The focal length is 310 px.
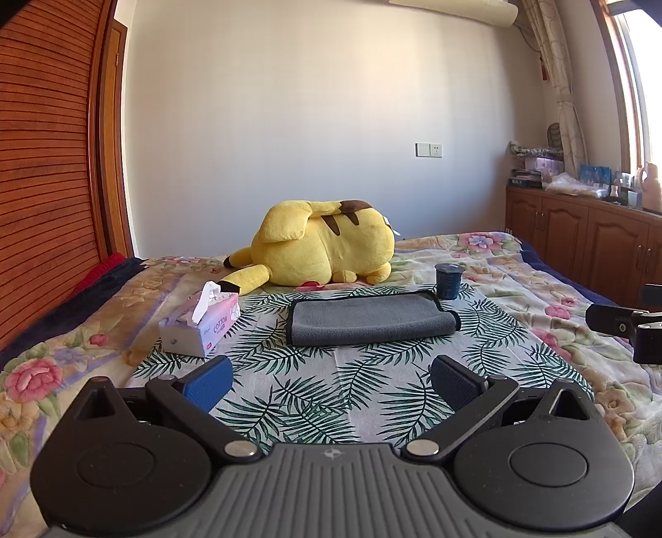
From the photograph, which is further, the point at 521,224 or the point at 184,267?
the point at 521,224

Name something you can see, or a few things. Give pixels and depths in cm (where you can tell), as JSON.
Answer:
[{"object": "yellow plush toy", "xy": [327, 248], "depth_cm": 77.1}, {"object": "tissue box", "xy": [203, 325], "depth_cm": 43.4}, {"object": "grey towel", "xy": [370, 318], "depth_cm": 53.7}, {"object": "dark blue cup", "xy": [448, 280], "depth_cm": 60.8}, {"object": "slatted wooden wardrobe", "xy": [46, 174]}]

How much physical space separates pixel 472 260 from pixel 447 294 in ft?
1.271

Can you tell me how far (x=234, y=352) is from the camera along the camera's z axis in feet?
1.501

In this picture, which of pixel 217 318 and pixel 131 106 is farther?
pixel 131 106

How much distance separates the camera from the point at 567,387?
75 mm

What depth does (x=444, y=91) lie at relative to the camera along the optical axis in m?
1.503

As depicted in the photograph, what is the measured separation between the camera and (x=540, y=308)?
0.592 m

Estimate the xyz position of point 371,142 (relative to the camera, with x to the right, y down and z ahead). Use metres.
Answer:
(0.210, -0.818, 1.605)

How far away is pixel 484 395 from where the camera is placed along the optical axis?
3.20 inches

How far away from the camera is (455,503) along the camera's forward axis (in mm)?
43

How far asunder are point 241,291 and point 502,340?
1.785ft

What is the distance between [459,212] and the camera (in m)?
1.771

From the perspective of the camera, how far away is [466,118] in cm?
156.8

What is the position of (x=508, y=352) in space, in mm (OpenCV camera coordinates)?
(272, 102, 419)

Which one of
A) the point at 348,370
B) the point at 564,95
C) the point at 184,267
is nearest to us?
the point at 348,370

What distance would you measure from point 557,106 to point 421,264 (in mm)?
1539

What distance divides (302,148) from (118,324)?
1386 millimetres
